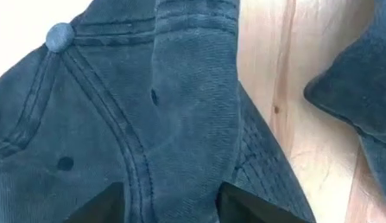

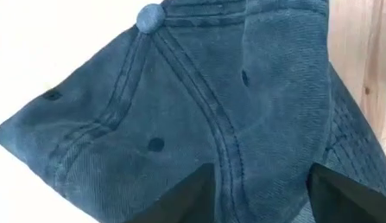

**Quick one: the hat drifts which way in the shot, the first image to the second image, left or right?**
Right

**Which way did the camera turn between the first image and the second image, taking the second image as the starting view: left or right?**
Right

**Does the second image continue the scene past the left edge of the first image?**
Yes

